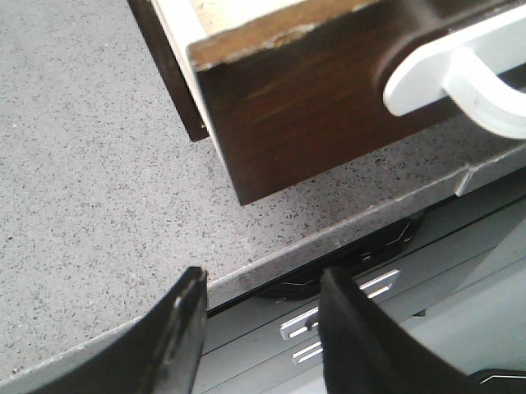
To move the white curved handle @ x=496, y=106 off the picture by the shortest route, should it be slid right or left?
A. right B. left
A
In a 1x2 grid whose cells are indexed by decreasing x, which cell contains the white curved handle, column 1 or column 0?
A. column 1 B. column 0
B
